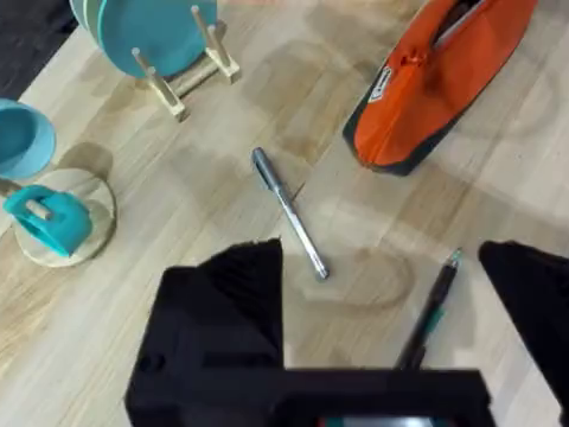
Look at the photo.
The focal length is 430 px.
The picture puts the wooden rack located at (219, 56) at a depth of 422 mm.
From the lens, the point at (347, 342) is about 380 mm away.
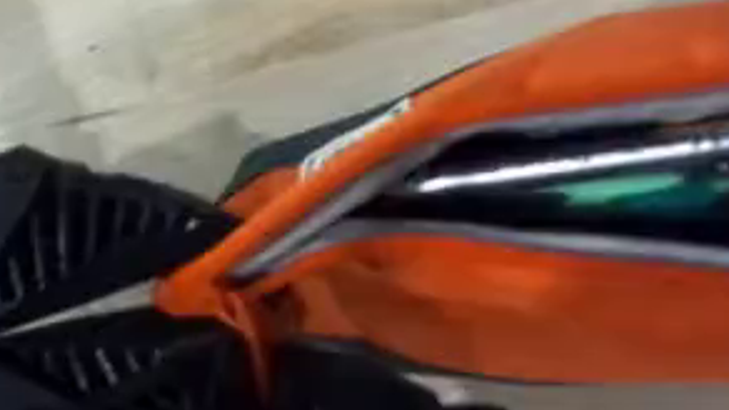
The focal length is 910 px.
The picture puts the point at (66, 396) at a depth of 224 mm.
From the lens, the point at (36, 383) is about 223 mm away.
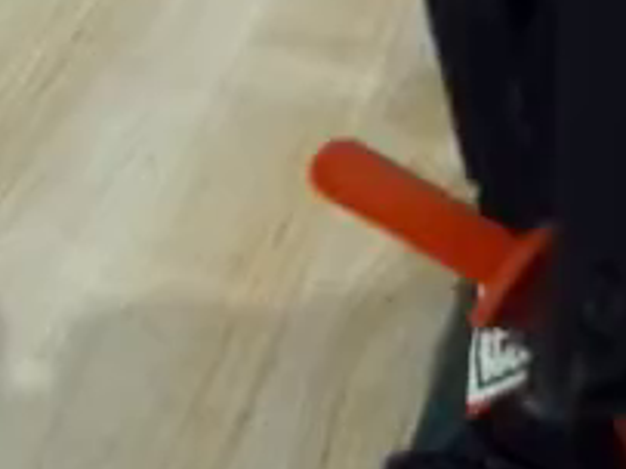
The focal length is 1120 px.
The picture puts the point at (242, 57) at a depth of 364 mm.
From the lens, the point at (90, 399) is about 277 mm away.
